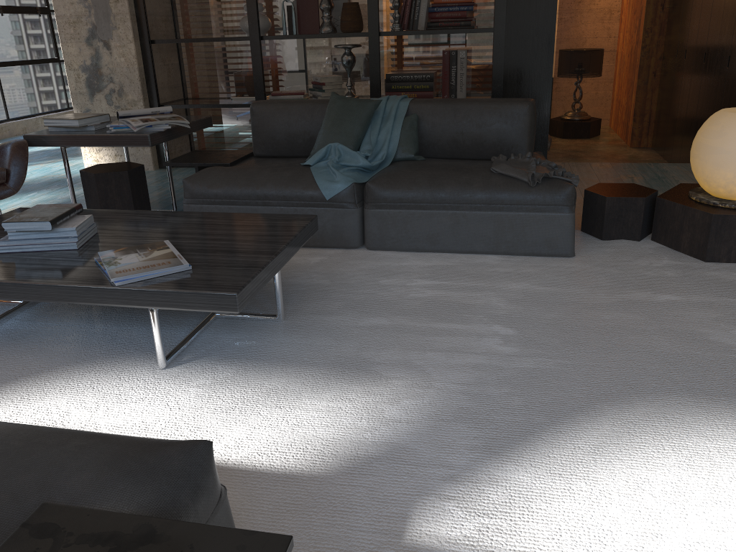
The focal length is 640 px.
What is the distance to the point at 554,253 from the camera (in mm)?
3068

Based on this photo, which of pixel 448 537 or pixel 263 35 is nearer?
pixel 448 537

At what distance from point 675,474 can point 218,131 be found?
17.1 ft

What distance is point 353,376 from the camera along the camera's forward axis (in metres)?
2.09

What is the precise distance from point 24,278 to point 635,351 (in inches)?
82.3

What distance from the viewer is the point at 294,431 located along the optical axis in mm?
1813

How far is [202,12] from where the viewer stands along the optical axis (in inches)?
220

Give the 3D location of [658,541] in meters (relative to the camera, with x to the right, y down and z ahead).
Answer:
(0.63, 0.58, 1.38)

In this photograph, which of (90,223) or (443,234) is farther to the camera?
(443,234)

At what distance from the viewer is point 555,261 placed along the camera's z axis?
303 centimetres

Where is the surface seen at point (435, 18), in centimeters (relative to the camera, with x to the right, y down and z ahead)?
(53, -201, 497)

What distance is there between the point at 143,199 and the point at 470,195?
6.65 feet

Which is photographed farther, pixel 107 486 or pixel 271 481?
pixel 271 481

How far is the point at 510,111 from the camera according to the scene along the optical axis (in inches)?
135

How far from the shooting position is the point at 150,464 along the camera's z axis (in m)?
1.10

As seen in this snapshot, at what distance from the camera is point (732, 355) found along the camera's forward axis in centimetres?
213

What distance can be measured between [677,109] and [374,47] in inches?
155

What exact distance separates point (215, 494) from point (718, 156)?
2.73m

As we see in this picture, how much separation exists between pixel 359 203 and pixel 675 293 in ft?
4.98

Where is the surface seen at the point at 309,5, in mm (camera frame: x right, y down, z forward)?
(-483, -2230, 5253)

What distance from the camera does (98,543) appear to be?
0.91m

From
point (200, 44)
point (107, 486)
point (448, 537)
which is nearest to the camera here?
point (107, 486)

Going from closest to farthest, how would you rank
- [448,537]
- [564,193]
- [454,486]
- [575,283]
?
[448,537] → [454,486] → [575,283] → [564,193]
